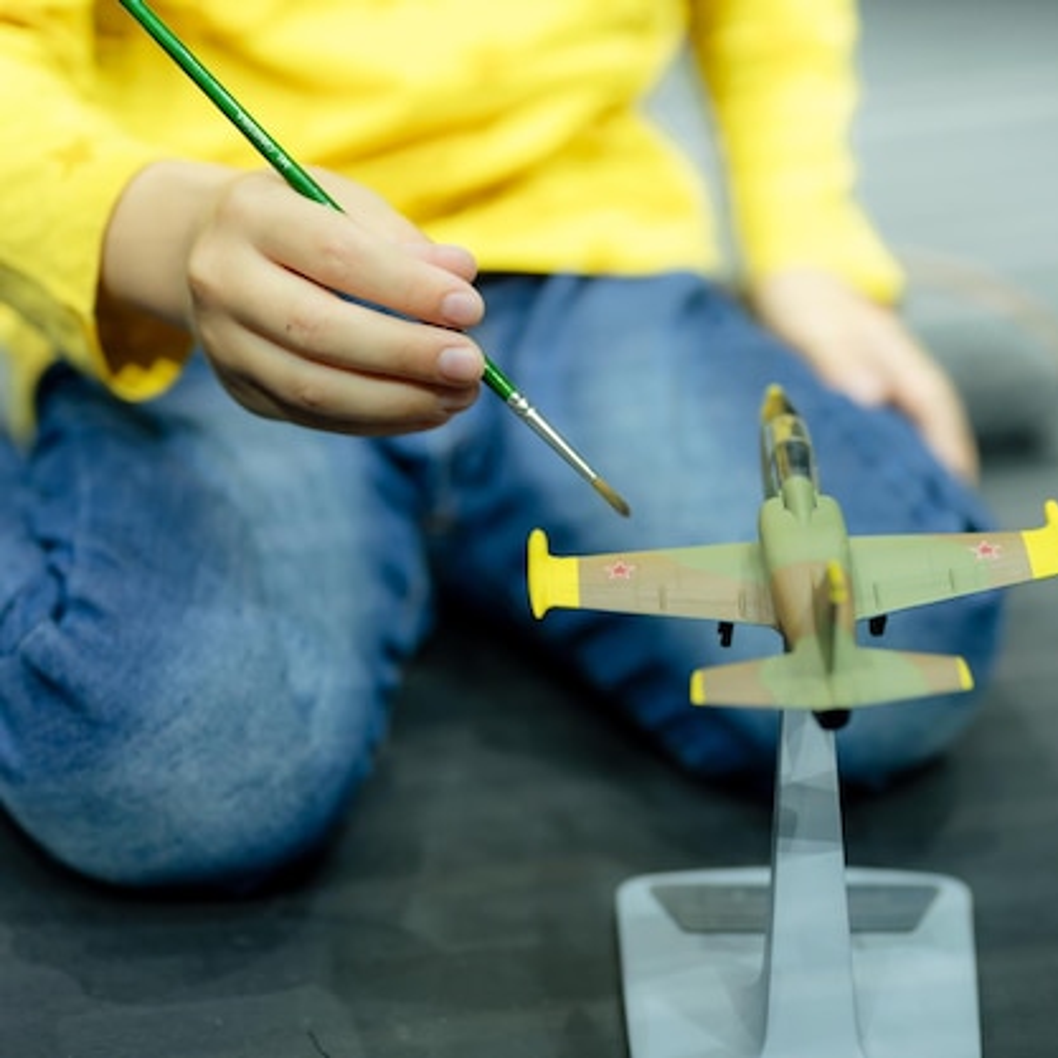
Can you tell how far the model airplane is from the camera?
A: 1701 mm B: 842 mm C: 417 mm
B
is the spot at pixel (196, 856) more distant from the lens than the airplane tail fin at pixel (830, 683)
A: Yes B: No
A
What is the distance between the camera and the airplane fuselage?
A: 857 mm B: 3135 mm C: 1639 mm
A
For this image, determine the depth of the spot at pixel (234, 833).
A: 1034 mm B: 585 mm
A
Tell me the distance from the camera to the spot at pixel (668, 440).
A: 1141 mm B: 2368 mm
A
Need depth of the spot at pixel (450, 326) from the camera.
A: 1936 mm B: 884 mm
B
